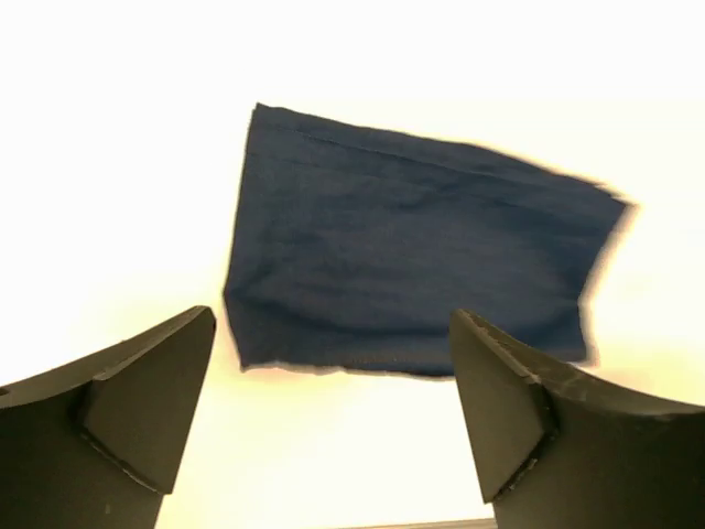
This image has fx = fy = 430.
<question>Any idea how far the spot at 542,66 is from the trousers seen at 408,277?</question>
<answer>21.7 centimetres</answer>
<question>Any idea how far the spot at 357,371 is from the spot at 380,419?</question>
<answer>6.0 centimetres</answer>
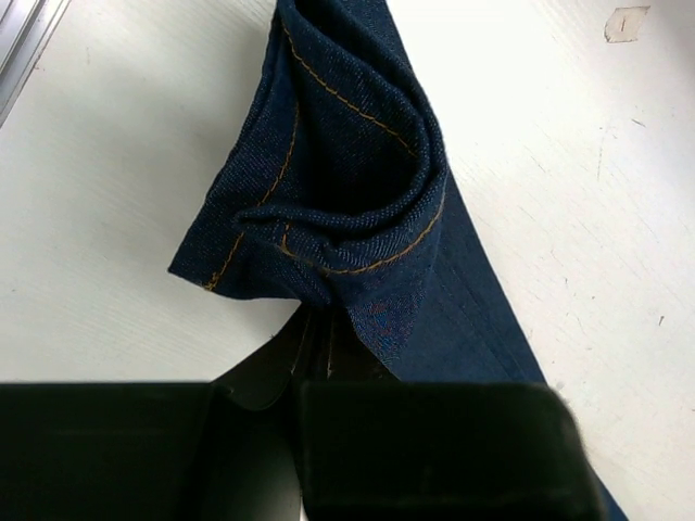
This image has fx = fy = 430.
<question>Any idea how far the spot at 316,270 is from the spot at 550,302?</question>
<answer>29.4 centimetres</answer>
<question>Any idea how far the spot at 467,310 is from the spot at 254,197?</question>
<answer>23.2 centimetres</answer>
